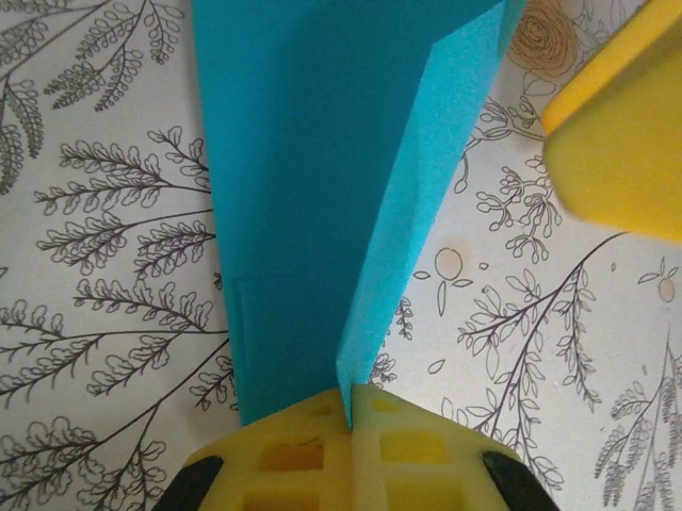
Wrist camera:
How do the surface at x=585, y=330 and the surface at x=357, y=190 compare, which is closer to the camera?

the surface at x=357, y=190

How far off is the surface at x=366, y=152 from the surface at x=571, y=391 in mm?

approximately 92 mm

what's the real distance the surface at x=92, y=93 to the surface at x=357, y=190
Use mm.

approximately 64 mm

Identify whichever of the surface at x=92, y=93 and the surface at x=571, y=391 lies farther from the camera.

the surface at x=571, y=391

50 mm — is the surface at x=27, y=97 closer than that to the camera?

no

what is distance of the surface at x=233, y=62 to the camera
Use mm.

approximately 103 mm

